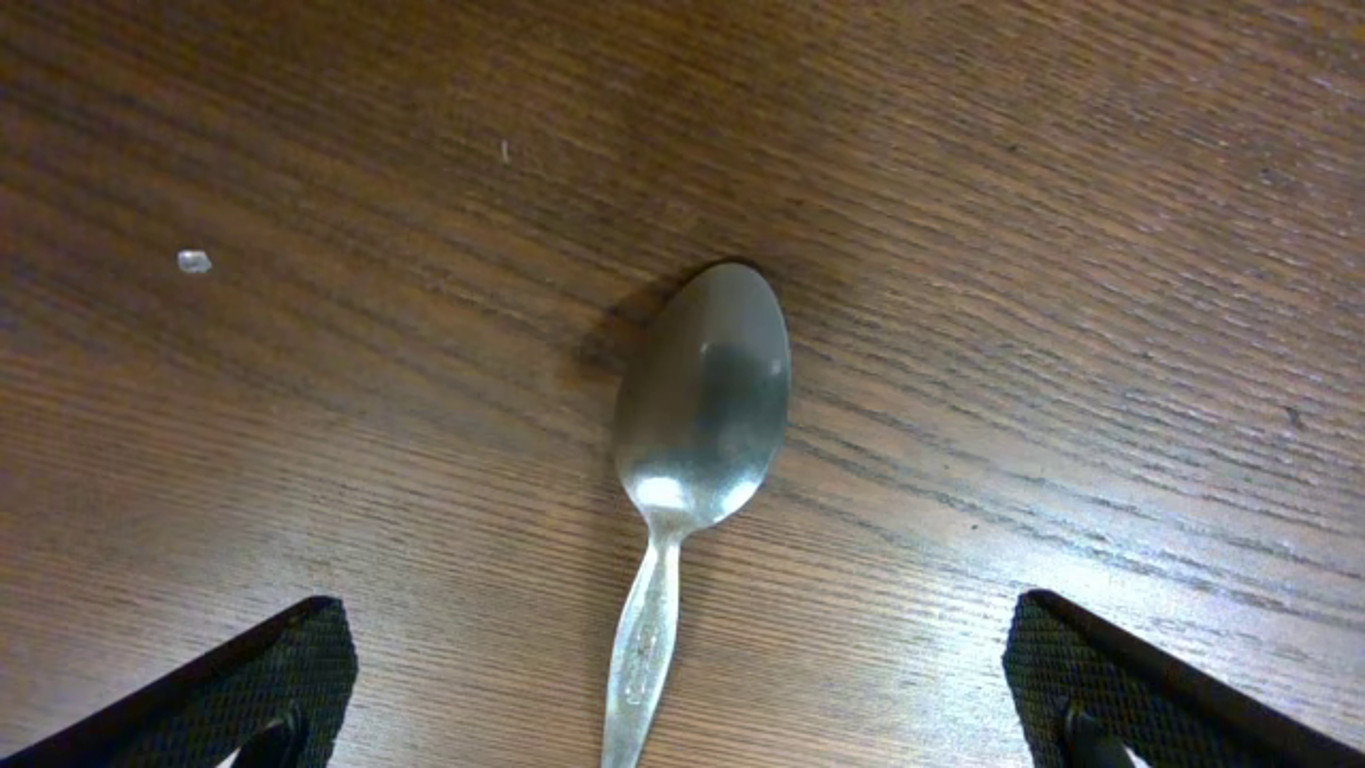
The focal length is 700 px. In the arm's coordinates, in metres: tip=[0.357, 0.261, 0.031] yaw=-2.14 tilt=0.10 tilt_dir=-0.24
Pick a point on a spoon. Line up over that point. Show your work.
Spoon: pixel (709, 376)
Where the gripper would land: (684, 530)
Gap right in the image: about 0.004 m
Gap up in the image: about 0.027 m
Image right, in the arm's axes = (cos(yaw), sin(yaw)) = (cos(-2.14), sin(-2.14)) = (-0.539, -0.842)
Image up, in the arm's axes = (-sin(yaw), cos(yaw)) = (0.842, -0.539)
Move = gap right * image right + gap up * image up = 0.004 * (-0.539, -0.842) + 0.027 * (0.842, -0.539) = (0.021, -0.018) m
Target = tip + move = (0.357, 0.261) + (0.021, -0.018) = (0.378, 0.243) m
Distance to move = sqrt(0.021^2 + (-0.018)^2) = 0.028 m
Lined up to begin with (within 0.02 m)? 0.028 >= 0.02, so no
